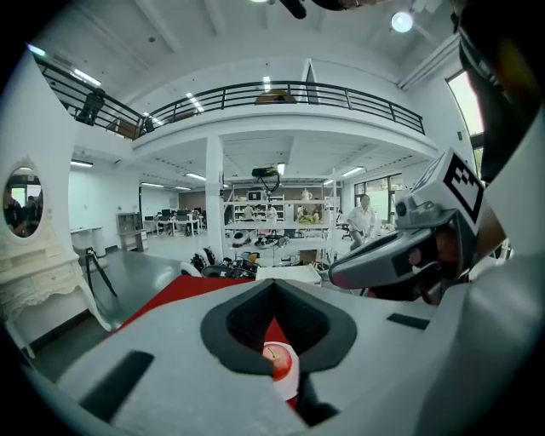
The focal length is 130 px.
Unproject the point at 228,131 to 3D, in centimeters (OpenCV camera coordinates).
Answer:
(-76.4, -148.7, 194.6)

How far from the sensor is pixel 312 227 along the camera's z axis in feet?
7.083

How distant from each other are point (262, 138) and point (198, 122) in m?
1.386

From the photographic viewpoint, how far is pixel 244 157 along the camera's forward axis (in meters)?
3.722

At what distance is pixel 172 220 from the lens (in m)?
5.164

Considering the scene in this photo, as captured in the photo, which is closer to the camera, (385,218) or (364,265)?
(364,265)

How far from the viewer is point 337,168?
14.695 ft

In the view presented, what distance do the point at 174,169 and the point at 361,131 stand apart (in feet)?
18.293

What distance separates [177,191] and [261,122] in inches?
245.73

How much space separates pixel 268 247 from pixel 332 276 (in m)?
2.056

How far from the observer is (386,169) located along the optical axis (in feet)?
12.786

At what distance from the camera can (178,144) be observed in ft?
6.640

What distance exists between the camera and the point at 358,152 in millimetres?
3048

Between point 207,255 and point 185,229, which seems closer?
point 207,255

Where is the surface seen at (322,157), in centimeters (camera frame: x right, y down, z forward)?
(160.7, -188.8, 378.0)

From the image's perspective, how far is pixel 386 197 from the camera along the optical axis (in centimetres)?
432.0

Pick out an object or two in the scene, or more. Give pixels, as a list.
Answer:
- plate (291, 386)
- apple (278, 360)

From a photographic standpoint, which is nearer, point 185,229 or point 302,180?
point 302,180
